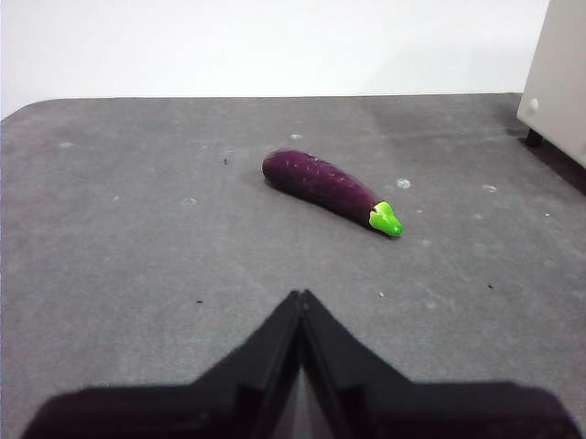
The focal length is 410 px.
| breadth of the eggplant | 1.5 inches. |
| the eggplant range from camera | 16.4 inches. |
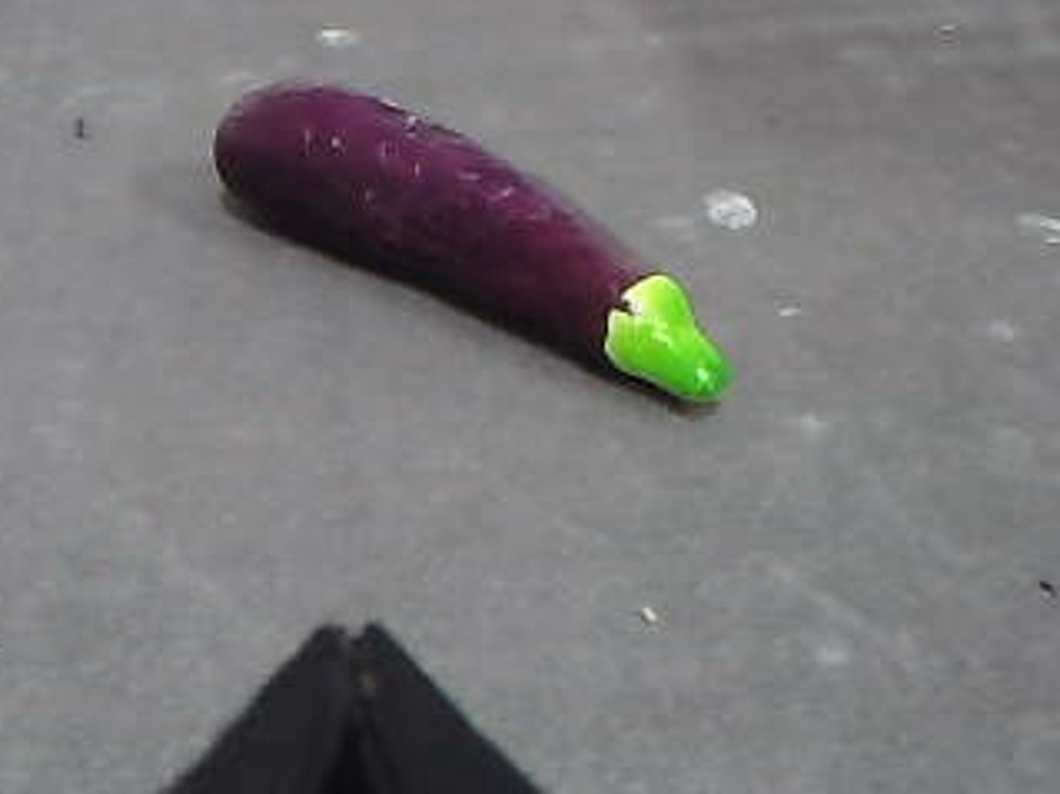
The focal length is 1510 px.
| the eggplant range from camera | 16.1 inches. |
